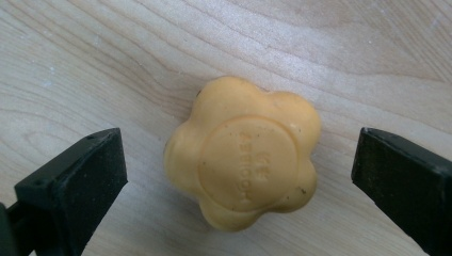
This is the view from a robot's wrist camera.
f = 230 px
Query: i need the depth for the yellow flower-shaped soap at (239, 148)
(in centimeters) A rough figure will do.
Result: about 8 cm
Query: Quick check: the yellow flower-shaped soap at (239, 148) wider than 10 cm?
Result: no
